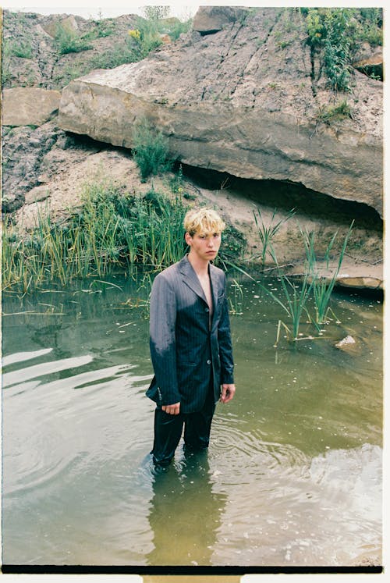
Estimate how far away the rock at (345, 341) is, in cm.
530.5
